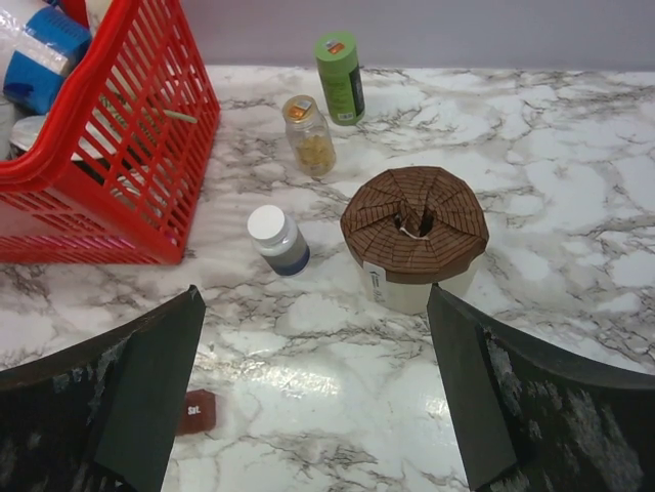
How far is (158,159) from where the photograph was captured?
421mm

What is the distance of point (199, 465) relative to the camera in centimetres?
39.2

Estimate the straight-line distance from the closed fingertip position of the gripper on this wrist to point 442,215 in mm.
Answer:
214

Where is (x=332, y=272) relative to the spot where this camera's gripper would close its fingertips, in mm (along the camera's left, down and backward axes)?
(-8, 7, -305)

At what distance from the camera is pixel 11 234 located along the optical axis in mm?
417

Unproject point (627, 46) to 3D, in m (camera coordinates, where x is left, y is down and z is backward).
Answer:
(-0.355, -0.240, -0.474)

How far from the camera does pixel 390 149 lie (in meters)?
0.512

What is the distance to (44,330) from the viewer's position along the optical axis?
0.493 metres

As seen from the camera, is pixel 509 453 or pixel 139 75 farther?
pixel 139 75

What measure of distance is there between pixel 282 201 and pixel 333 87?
150mm

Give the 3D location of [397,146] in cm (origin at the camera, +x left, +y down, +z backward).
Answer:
(-8.6, -13.0, -51.2)

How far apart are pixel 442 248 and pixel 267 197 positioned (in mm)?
265

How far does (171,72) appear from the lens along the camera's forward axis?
454 millimetres

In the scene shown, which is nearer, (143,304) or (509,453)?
(509,453)

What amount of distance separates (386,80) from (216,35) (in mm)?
264

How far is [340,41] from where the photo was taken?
18.06 inches

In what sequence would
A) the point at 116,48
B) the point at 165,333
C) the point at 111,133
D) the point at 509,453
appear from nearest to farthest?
the point at 509,453 → the point at 165,333 → the point at 116,48 → the point at 111,133

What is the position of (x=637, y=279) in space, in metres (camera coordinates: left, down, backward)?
(-0.301, 0.031, -0.389)

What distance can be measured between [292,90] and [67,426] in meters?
0.581

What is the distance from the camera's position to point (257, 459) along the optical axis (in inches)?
15.11

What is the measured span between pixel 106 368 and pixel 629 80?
0.627m

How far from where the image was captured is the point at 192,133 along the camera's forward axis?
19.51 inches

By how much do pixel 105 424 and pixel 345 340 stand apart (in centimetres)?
34.3

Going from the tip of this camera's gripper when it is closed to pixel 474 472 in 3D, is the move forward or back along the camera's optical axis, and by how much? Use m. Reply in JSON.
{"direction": "back", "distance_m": 0.044}

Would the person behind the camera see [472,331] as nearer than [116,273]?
Yes

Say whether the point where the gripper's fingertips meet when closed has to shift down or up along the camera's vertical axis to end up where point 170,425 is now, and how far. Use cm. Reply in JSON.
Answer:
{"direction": "down", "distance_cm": 3.3}

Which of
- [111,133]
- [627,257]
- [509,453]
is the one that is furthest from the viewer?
[627,257]
